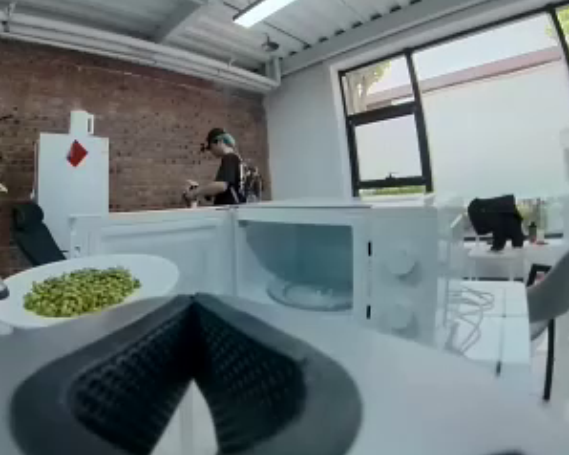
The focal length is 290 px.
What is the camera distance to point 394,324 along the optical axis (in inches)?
15.73

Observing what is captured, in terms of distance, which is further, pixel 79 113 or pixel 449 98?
pixel 449 98

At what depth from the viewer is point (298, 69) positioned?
10.870 feet

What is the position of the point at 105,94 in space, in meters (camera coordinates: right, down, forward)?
(-1.618, -1.193, 2.109)

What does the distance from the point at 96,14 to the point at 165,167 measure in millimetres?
1675

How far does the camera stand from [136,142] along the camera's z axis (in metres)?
2.420

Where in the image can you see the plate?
[142, 274]

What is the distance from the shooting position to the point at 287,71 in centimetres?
332.8

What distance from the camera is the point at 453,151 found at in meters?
2.693

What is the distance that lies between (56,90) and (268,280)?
2.474 m

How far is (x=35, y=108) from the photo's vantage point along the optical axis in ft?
5.369

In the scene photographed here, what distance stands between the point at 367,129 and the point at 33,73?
11.226 feet

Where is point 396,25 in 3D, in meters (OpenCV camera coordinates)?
(1.230, -1.867, 2.460)

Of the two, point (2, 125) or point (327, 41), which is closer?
point (2, 125)

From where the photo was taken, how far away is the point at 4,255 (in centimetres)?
163.6

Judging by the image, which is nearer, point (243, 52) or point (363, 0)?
point (363, 0)

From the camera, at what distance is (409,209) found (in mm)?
370

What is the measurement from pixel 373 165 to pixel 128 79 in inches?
108.06
